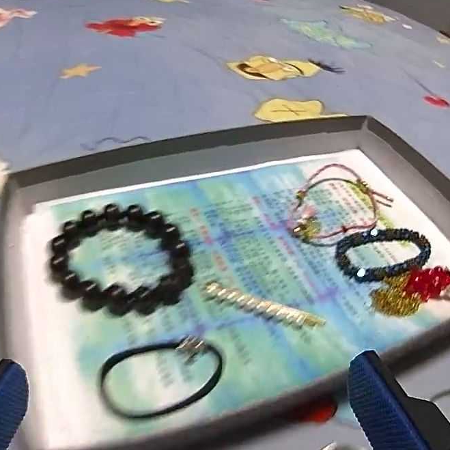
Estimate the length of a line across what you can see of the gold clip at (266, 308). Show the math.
Real span ≈ 6.7 cm
Opposite edges: (203, 287), (318, 326)
Apparent span = √((318 - 203)² + (326 - 287)²) = 121 px
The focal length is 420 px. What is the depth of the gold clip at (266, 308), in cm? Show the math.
Distance from the camera = focal length × real span / apparent span = 420 × 6.7 / 121 = 23.3 cm
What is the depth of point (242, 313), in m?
0.222
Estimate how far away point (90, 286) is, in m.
0.220
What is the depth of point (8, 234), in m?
0.234
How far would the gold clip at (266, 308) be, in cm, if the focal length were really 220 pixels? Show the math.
Distance from the camera = focal length × real span / apparent span = 220 × 6.7 / 121 = 12.2 cm
